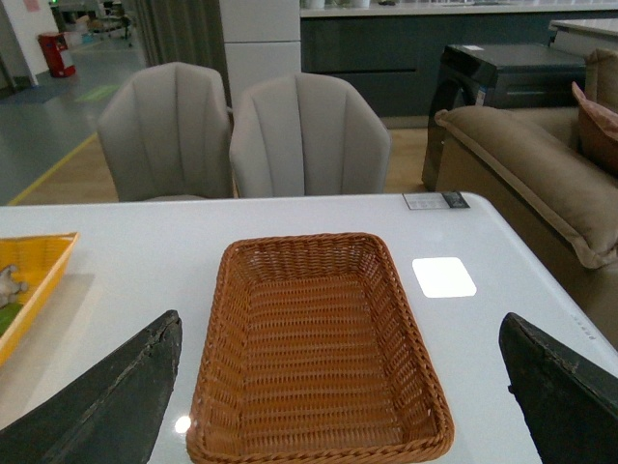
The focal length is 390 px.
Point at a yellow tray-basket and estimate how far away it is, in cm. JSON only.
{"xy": [40, 256], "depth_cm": 63.7}
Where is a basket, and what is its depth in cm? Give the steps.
Pixel: (316, 374)
Edge pixels: (204, 348), (425, 348)
Size in pixels = 425 - 204 = 221 px
Real size ≈ 24.3 cm
Depth = focal length × real size / size in pixels = 390 × 24.3 / 221 = 42.9 cm
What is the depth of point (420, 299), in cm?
58.9
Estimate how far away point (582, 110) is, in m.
1.250
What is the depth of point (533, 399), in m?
0.085
